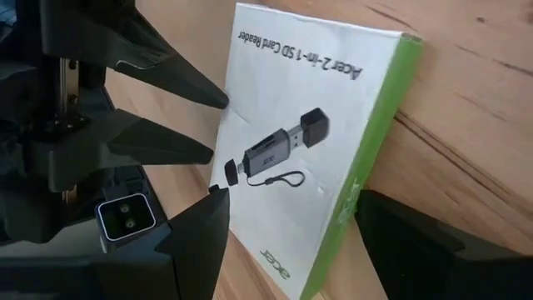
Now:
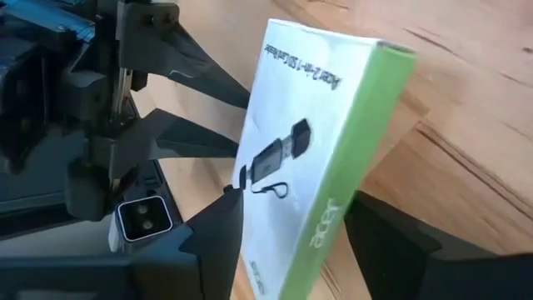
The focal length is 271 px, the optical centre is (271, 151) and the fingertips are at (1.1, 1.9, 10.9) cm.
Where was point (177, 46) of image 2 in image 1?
[128, 33]
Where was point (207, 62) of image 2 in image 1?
[166, 52]
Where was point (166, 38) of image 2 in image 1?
[113, 23]
